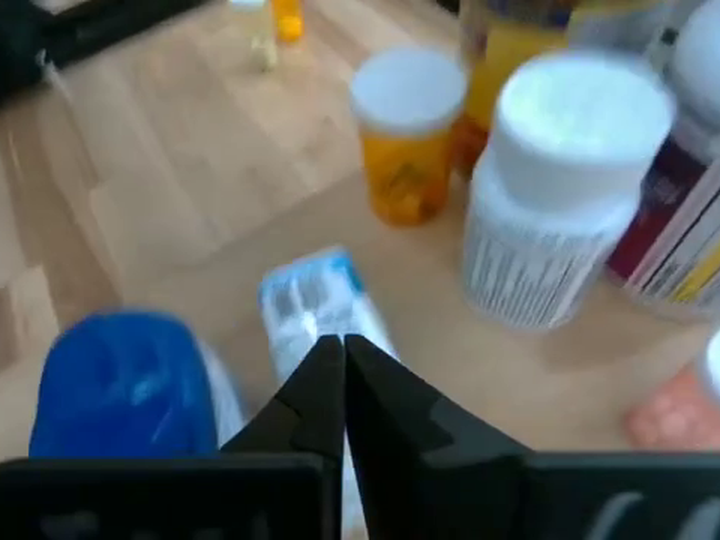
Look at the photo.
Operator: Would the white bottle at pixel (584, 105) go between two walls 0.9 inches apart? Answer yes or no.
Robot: no
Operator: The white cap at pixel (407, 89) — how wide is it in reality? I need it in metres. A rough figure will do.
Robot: 0.04 metres
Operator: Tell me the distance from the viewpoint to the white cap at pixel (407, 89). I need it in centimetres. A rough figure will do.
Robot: 19 centimetres
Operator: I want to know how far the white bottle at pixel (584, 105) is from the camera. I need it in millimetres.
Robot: 130 millimetres
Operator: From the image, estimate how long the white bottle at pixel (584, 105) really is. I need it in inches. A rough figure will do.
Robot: 4 inches
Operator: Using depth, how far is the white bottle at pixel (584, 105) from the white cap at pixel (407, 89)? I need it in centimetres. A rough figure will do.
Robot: 7 centimetres
